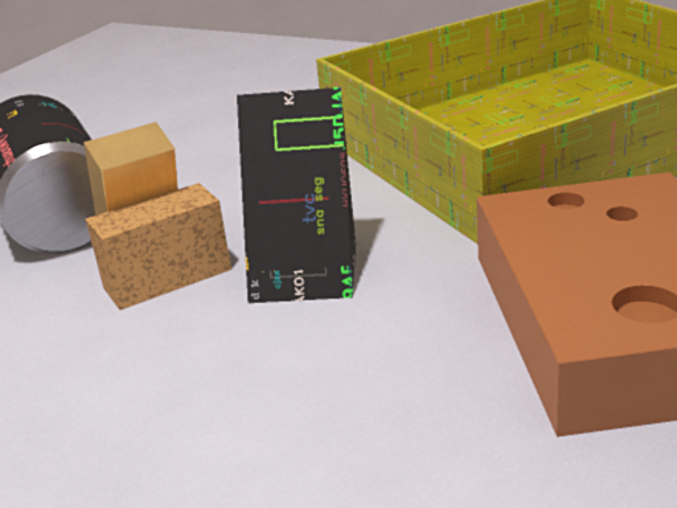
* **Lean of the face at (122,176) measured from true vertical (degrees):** 17°
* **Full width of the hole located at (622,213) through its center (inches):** 0.6 inches
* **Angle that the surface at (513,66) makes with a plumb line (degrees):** 0°
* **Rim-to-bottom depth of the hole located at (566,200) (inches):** 0.3 inches
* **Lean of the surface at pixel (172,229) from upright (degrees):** 0°
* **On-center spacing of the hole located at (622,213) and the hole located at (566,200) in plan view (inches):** 1.3 inches
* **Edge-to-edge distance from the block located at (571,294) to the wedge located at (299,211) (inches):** 2.8 inches
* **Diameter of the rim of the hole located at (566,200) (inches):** 0.8 inches
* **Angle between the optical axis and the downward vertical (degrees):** 60°
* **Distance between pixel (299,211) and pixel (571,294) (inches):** 6.5 inches
